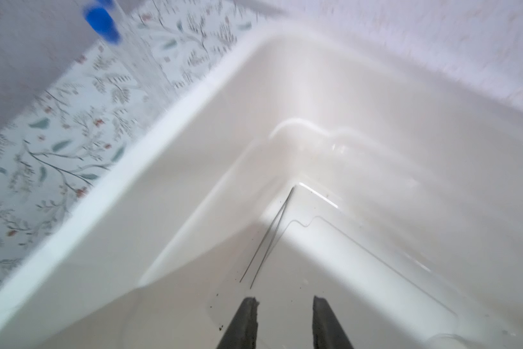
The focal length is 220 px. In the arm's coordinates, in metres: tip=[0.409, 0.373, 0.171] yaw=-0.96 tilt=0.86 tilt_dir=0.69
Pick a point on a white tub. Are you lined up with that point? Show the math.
White tub: at (438, 225)
Where the gripper would land, going straight down: (295, 292)
Gap right in the image ~ 0.128 m
Gap up in the image ~ 0.052 m
Image right, in the arm's axes = (cos(yaw), sin(yaw)) = (cos(-0.96), sin(-0.96)) = (0.574, -0.819)
Image up, in the arm's axes = (-sin(yaw), cos(yaw)) = (0.819, 0.574)
Move = gap right * image right + gap up * image up = 0.128 * (0.574, -0.819) + 0.052 * (0.819, 0.574) = (0.116, -0.075) m
New position = tip + move = (0.409, 0.373) + (0.116, -0.075) = (0.525, 0.298) m
Length of the move = sqrt(0.116**2 + (-0.075)**2) = 0.138 m
Lined up (within 0.02 m)? 0.138 >= 0.02, so no
